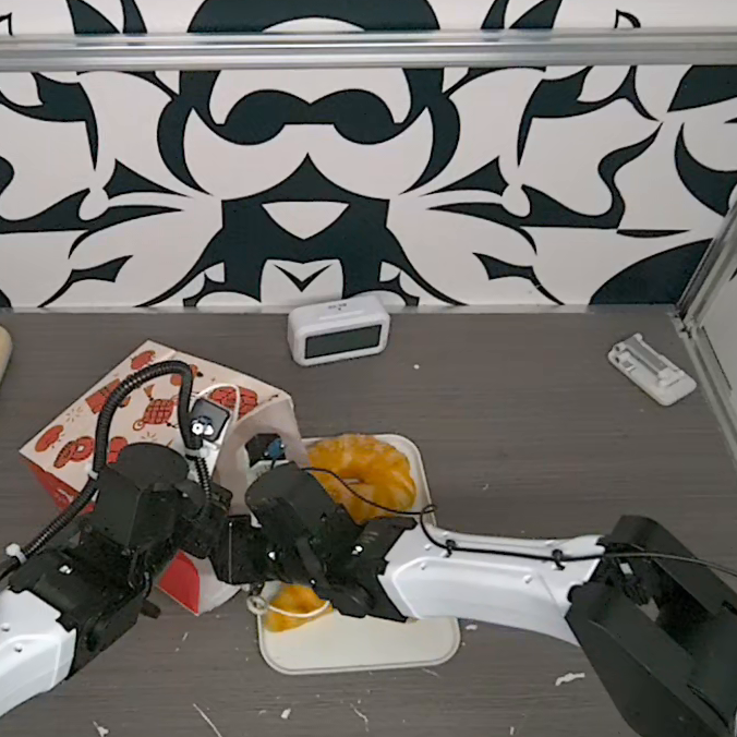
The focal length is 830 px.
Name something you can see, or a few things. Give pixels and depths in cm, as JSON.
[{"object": "white digital alarm clock", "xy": [359, 329], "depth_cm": 112.1}, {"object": "small white remote device", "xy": [659, 376], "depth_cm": 113.5}]
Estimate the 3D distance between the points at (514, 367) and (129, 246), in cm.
57.5
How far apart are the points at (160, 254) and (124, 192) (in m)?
0.11
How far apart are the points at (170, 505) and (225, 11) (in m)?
0.60
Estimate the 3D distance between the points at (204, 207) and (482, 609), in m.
0.72
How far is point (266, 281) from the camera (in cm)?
123.1
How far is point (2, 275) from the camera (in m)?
1.22
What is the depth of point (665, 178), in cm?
110.9
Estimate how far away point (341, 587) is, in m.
0.68
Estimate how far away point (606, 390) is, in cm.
115.6
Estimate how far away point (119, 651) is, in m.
0.62
